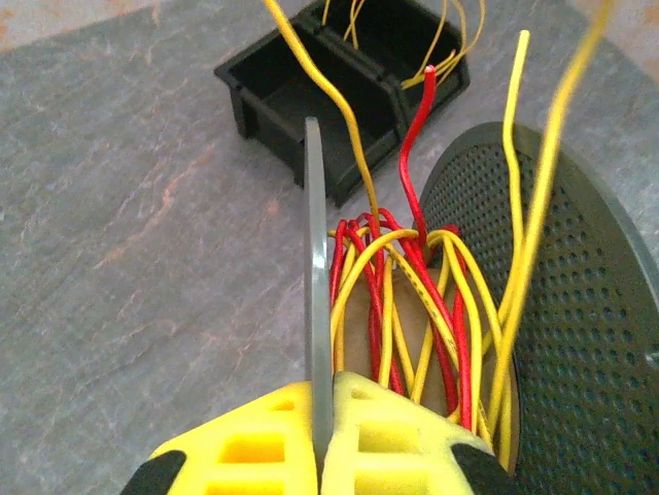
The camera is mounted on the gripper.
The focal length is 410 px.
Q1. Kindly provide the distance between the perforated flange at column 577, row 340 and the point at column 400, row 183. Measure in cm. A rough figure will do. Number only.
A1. 38

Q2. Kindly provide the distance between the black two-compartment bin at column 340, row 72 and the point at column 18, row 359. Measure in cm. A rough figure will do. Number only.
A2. 42

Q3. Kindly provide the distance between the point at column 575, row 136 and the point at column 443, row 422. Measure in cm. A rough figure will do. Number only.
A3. 56

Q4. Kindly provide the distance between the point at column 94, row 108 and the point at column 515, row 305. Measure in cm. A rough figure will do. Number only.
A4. 51

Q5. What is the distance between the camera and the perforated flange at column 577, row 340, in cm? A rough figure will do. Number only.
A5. 10

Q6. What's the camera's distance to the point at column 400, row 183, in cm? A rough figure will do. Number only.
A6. 46

